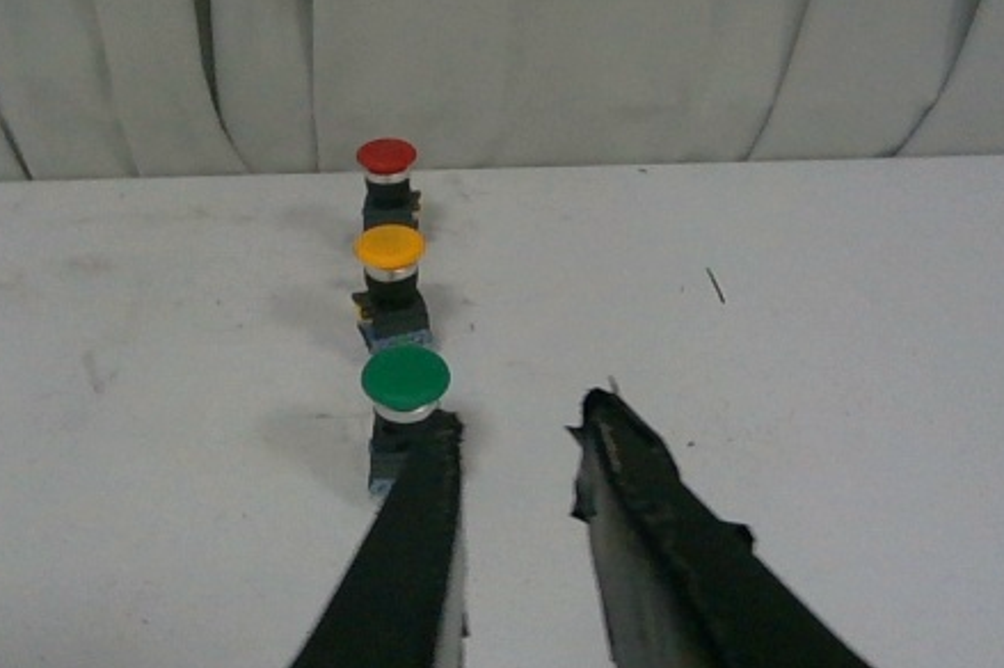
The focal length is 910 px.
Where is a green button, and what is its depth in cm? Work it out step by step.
Position in the image: (403, 376)
Edges: (362, 377), (449, 377)
Size in pixels = 449 - 362 = 87 px
Actual size ≈ 3.7 cm
Distance from the camera = focal length * actual size / size in pixels = 910 * 3.7 / 87 = 38.7 cm
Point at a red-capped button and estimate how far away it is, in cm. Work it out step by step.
Position in the image: (389, 154)
Edges: (357, 156), (415, 156)
Size in pixels = 415 - 357 = 58 px
Actual size ≈ 3.6 cm
Distance from the camera = focal length * actual size / size in pixels = 910 * 3.6 / 58 = 56.5 cm
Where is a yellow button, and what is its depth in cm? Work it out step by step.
Position in the image: (389, 245)
Edges: (355, 248), (424, 248)
Size in pixels = 424 - 355 = 69 px
Actual size ≈ 3.6 cm
Distance from the camera = focal length * actual size / size in pixels = 910 * 3.6 / 69 = 47.5 cm
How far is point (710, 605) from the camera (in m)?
0.069
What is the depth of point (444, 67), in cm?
65.0
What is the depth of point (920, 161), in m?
0.702
